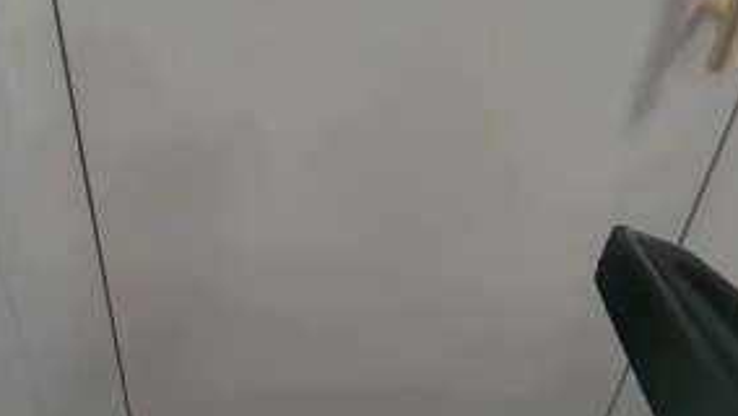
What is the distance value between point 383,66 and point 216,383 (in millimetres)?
291

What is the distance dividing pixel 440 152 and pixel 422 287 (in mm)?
117

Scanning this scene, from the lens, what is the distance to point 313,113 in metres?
0.486

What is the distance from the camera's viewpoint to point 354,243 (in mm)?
559

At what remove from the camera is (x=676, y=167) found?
56.3 centimetres

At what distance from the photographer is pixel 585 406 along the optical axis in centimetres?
73.3

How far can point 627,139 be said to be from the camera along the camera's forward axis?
54.0cm

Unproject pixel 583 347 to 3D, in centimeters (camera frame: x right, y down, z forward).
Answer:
(16.1, 10.8, 67.8)

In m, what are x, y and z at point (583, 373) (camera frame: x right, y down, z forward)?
(0.168, 0.133, 0.702)

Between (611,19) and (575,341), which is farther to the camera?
(575,341)

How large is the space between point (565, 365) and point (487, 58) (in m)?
0.304

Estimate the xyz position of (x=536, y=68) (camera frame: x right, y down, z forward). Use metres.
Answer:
(0.089, -0.075, 0.496)

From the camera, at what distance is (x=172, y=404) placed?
0.643 m

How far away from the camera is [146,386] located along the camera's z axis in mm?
621

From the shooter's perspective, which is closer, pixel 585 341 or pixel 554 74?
pixel 554 74

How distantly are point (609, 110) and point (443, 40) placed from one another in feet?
0.382

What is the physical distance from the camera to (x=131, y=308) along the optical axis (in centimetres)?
56.0

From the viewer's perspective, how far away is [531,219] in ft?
1.875

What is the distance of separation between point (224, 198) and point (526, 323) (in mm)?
258

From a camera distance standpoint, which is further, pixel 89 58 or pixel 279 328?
pixel 279 328

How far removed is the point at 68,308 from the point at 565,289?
34.9cm
